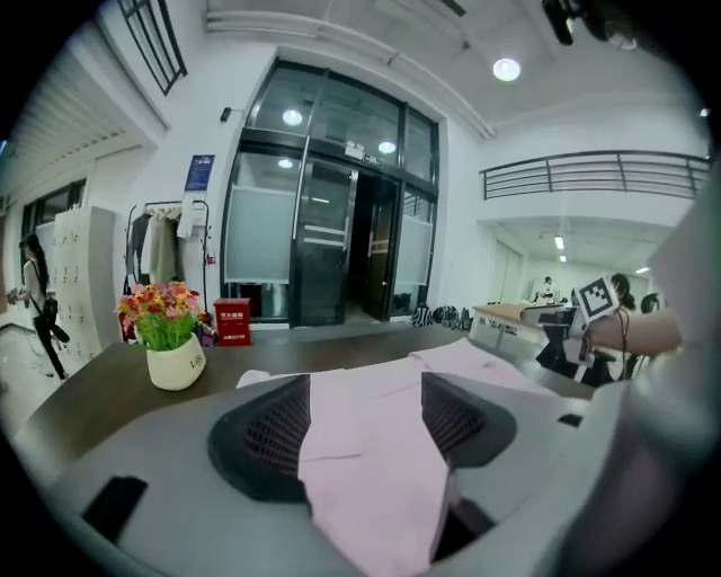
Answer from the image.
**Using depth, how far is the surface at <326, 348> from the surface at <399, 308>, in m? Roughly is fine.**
About 3.02 meters.

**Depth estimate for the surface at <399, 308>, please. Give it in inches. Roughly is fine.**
Somewhere near 133 inches.

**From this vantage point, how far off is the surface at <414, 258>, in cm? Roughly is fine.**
Estimated at 316 centimeters.

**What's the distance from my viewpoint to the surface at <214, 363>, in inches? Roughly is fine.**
The surface at <214, 363> sits about 12 inches away.

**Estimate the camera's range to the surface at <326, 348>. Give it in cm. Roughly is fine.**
Around 47 centimeters.

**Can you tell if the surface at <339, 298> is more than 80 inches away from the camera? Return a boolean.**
true

